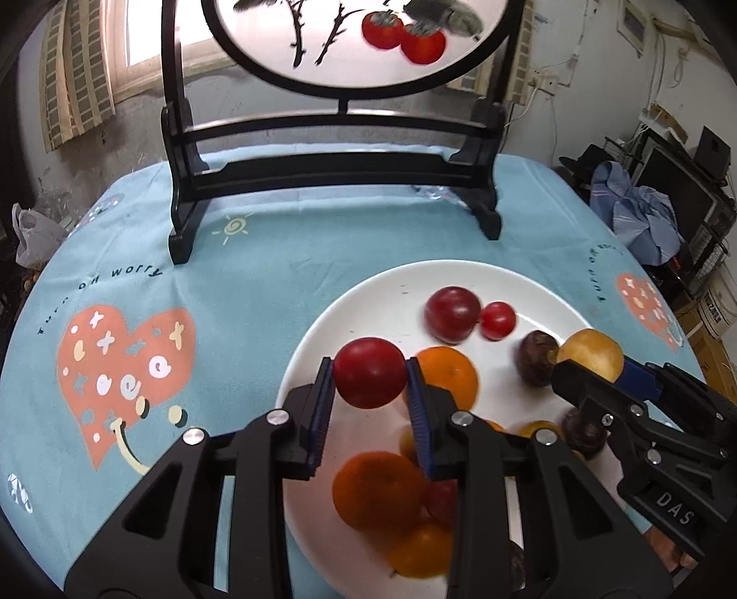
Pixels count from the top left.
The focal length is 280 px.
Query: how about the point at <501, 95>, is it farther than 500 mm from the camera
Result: no
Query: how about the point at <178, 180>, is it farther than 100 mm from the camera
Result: yes
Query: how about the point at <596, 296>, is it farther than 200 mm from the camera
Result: yes
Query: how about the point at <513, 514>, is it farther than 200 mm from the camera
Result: no
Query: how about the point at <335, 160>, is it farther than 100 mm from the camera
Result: yes
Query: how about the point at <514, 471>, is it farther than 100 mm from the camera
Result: no
